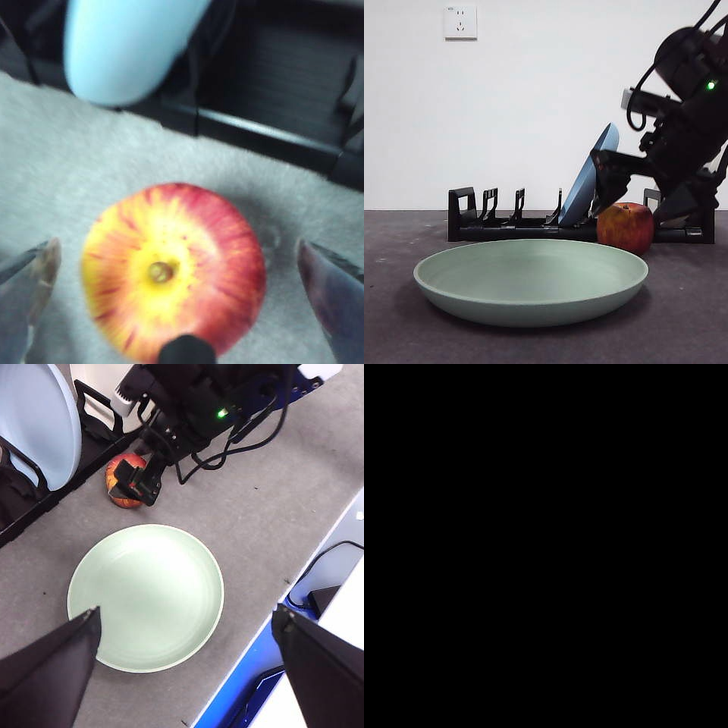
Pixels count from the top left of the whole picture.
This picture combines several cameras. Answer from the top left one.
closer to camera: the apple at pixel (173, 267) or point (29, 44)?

The apple at pixel (173, 267)

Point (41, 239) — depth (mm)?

192 mm

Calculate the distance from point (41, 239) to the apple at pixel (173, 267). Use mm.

109 mm

